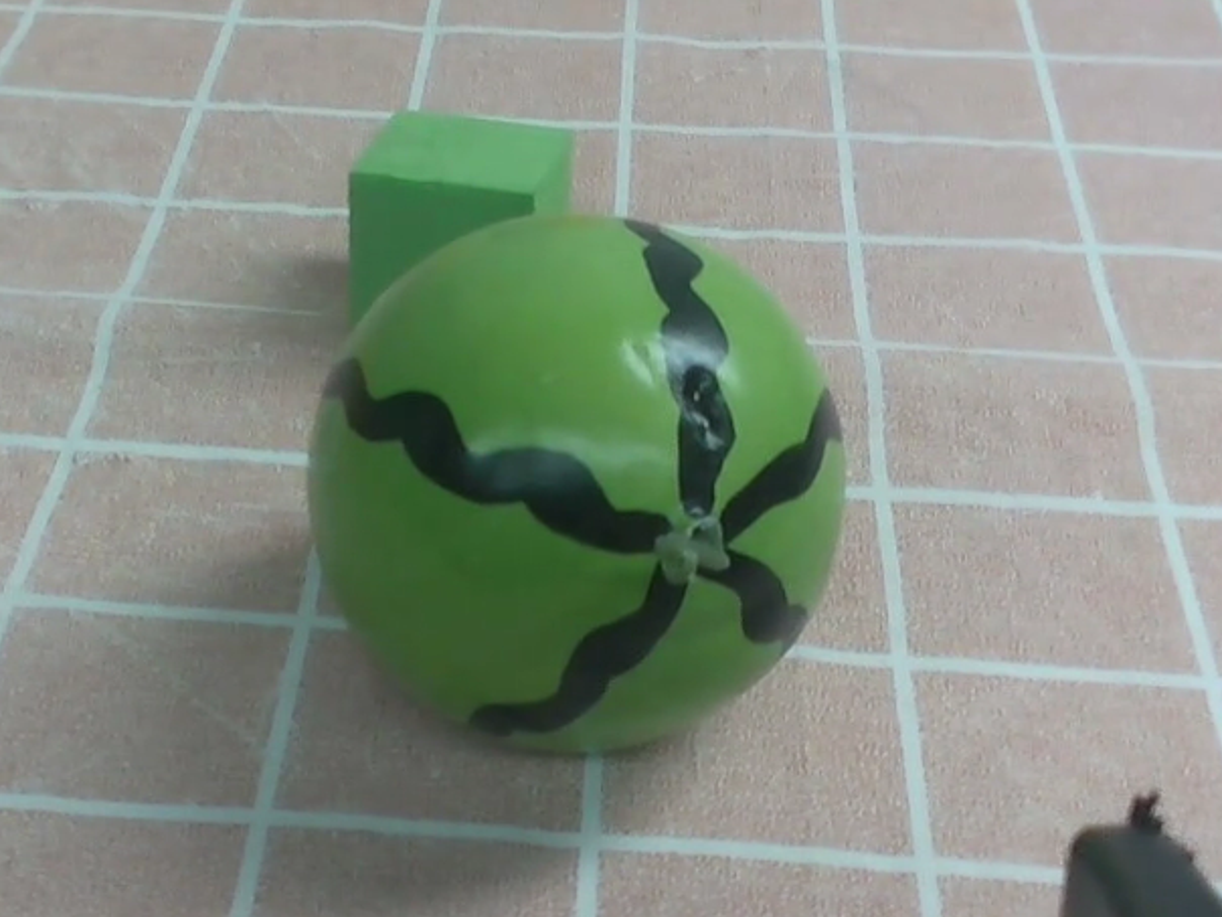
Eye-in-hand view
Q: Not the length, the width: how wide is the green striped toy watermelon? Answer in meters.
A: For the green striped toy watermelon, the width is 0.063 meters.
Q: Can you estimate how far the small green cube located at column 458, row 173 is from the green striped toy watermelon located at column 575, row 440? Answer in meters.
A: The distance of the green striped toy watermelon located at column 575, row 440 from the small green cube located at column 458, row 173 is about 0.087 meters.
Q: Okay, the small green cube versus the green striped toy watermelon: which one's closer to the camera?
A: Comparing the small green cube and the green striped toy watermelon, the smaller distance from the camera belongs to the green striped toy watermelon.
